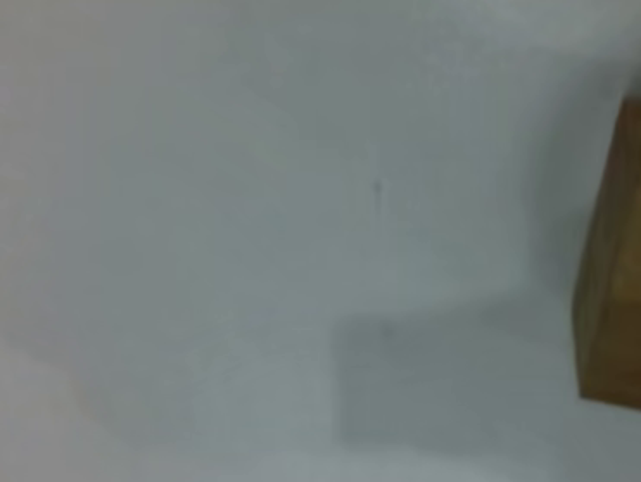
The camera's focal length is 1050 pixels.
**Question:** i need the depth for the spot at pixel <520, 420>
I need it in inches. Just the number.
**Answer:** 6.0

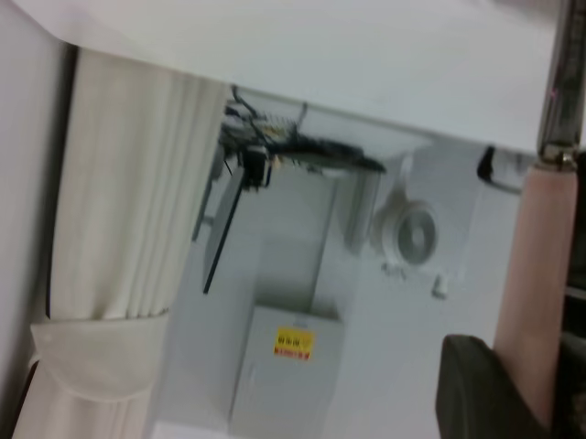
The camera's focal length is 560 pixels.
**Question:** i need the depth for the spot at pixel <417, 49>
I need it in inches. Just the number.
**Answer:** 16.2

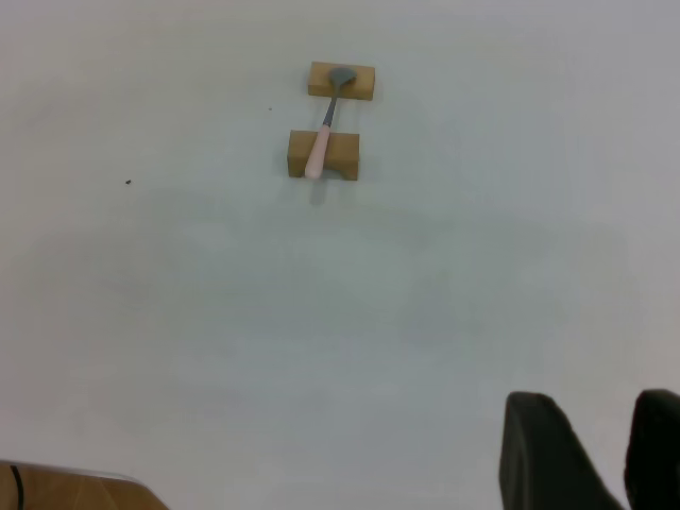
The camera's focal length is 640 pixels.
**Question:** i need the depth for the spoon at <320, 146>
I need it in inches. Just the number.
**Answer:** 21.0

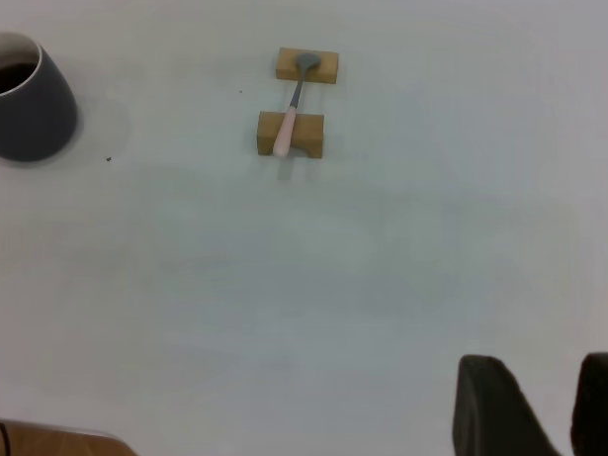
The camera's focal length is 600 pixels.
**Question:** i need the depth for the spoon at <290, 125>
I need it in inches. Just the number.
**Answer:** 21.1

